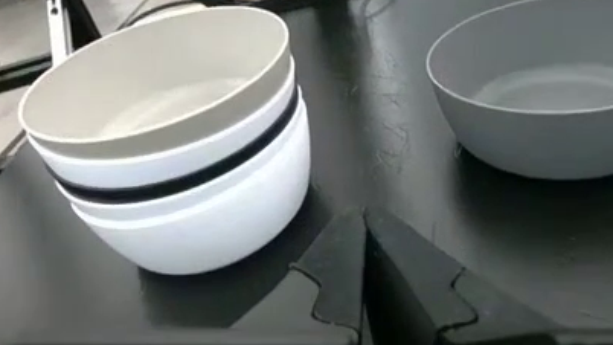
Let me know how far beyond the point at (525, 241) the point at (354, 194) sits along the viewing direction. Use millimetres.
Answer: 66
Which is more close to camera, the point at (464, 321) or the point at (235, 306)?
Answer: point at (464, 321)
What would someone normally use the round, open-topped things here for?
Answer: They are normally used for holding or serving food.
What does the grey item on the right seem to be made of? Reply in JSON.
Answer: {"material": "plastic"}
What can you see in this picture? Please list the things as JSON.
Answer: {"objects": ["stack of bowls", "single grey bowl", "dark tabletop", "black gripper fingers"]}
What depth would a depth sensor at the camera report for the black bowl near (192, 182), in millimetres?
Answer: 246
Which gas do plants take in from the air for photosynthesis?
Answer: Carbon dioxide
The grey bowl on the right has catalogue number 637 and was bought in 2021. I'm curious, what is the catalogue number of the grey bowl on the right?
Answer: The catalogue number of the grey bowl on the right is 637.
